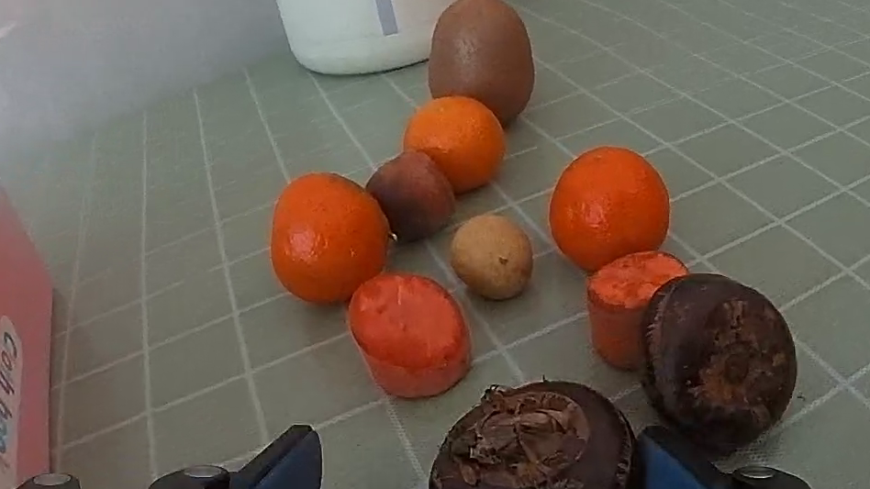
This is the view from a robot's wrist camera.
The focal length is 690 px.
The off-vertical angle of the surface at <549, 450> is 71 deg.
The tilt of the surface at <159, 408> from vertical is 90 deg.
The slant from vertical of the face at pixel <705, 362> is 52 deg.
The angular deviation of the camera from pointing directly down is 54 deg.
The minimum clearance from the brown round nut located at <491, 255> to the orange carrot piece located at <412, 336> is 1.7 cm.
